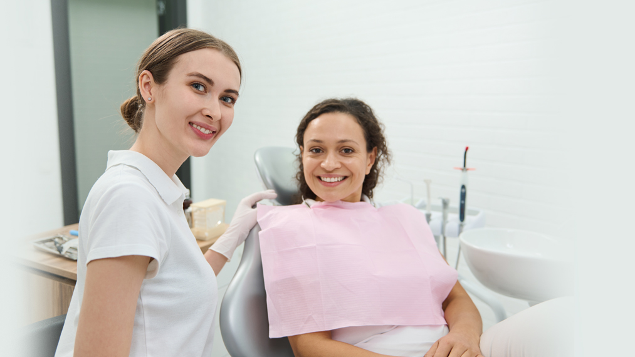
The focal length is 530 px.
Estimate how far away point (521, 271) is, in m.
1.48
